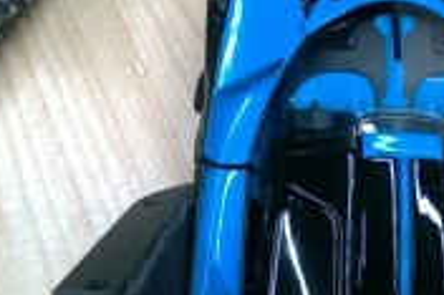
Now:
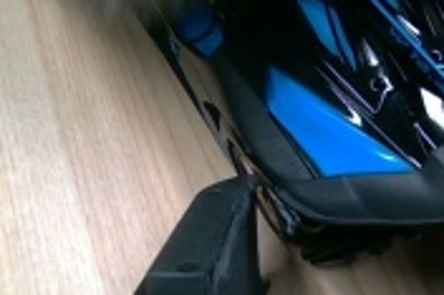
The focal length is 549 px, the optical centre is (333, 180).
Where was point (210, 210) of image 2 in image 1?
on the gripper
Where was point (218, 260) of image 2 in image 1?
on the gripper
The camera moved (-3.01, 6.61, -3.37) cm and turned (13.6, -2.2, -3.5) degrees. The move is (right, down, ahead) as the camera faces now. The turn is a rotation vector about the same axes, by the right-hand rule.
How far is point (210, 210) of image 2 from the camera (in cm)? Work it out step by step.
Match in image 1: it moves with the camera, so can't triangulate
Depth ≈ 8.1 cm
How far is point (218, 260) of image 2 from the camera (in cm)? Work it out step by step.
Match in image 1: it moves with the camera, so can't triangulate
Depth ≈ 6.8 cm
